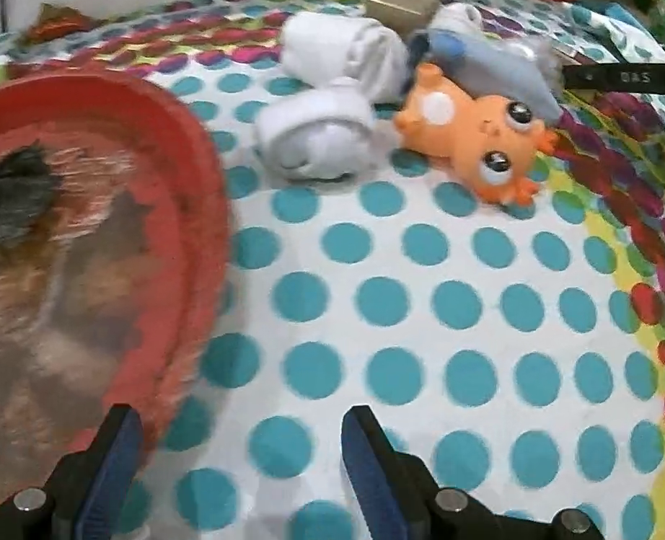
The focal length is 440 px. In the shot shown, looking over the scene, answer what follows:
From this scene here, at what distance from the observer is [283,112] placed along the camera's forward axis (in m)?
0.20

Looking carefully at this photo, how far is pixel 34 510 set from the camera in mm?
58

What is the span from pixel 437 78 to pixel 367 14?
126mm

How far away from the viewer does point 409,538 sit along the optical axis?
0.07 metres

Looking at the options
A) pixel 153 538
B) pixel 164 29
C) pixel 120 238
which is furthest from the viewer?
pixel 164 29

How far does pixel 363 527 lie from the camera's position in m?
0.14

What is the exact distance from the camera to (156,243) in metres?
0.20

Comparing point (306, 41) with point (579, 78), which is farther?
point (579, 78)

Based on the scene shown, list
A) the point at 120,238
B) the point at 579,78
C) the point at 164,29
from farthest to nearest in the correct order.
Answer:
the point at 164,29, the point at 579,78, the point at 120,238

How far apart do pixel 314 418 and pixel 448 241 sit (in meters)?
0.11

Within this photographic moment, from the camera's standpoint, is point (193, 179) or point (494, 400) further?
point (193, 179)

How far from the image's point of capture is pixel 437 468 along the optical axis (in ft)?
0.50

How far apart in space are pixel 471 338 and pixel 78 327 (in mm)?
175

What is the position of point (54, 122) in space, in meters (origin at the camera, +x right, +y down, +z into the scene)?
(-0.190, -0.109, 0.255)

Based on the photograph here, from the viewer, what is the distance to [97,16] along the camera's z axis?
14.27 inches

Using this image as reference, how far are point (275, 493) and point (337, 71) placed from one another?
0.23 metres

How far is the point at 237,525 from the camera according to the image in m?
0.14

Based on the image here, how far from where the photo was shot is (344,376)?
17.3 cm

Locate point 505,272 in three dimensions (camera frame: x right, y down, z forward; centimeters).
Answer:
(8.6, 0.1, 20.6)

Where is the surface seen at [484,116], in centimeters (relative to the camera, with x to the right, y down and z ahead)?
(7.9, -7.6, 20.5)

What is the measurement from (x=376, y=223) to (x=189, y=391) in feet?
0.39

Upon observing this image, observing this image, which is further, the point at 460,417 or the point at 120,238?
the point at 120,238

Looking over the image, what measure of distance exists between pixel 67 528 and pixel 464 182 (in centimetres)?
23.5
